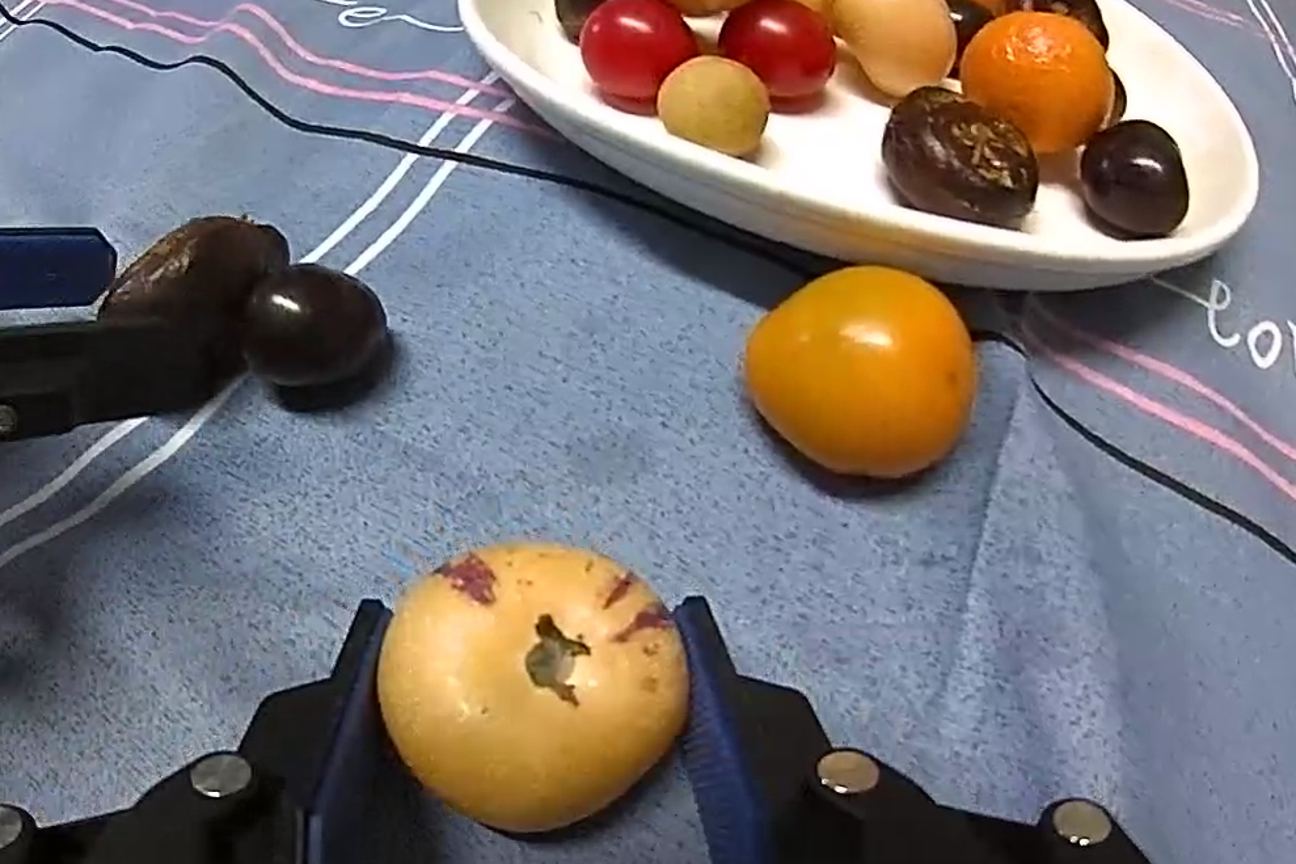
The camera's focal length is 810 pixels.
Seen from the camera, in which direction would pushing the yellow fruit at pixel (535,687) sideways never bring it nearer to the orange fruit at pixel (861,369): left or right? left
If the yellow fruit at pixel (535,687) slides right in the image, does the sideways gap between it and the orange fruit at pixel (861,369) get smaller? yes
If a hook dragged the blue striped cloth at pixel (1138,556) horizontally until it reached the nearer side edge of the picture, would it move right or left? right
